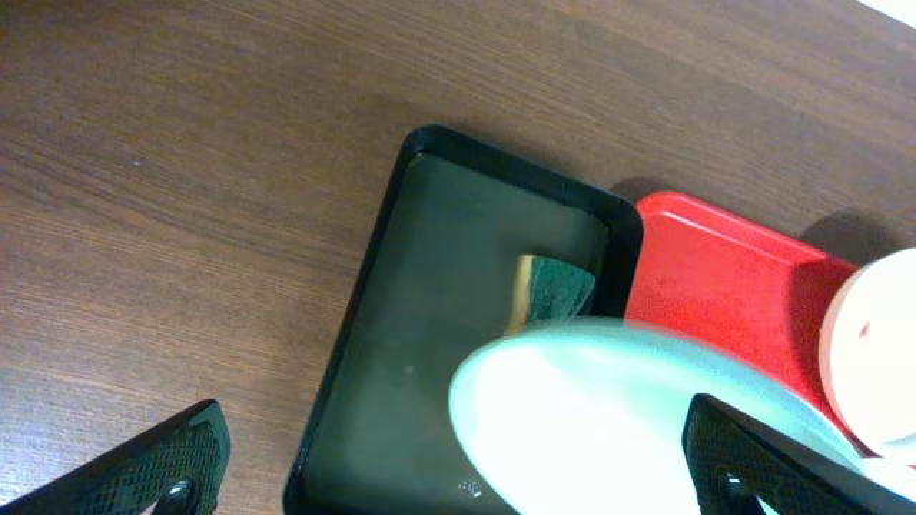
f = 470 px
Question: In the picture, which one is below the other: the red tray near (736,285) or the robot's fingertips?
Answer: the robot's fingertips

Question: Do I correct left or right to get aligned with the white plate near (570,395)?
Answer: right

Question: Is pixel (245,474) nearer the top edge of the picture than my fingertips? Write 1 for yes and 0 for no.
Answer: 0

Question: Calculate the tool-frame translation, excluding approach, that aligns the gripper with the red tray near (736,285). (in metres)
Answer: right 0.24 metres, then down 0.13 metres

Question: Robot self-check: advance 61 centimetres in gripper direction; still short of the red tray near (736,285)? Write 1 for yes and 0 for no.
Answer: 0

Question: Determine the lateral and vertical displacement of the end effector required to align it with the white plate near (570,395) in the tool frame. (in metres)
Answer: right 0.05 metres, then down 0.06 metres

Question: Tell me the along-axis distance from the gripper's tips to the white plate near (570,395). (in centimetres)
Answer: about 7 centimetres

